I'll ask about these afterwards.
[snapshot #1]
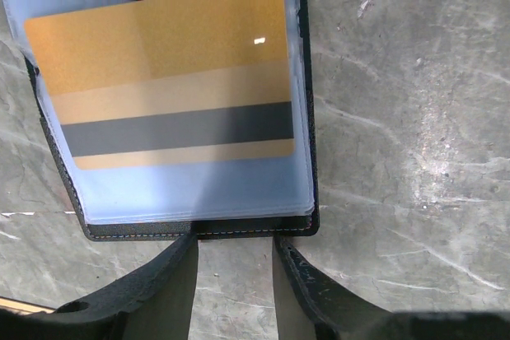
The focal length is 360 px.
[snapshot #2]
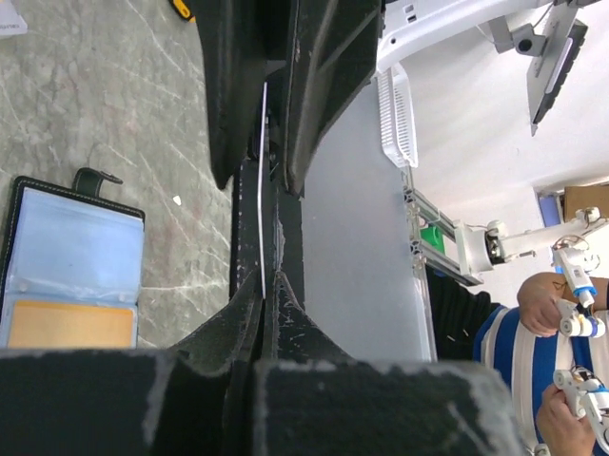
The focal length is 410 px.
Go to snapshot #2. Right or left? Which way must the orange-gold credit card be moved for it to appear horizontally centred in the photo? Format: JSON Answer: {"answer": "right"}
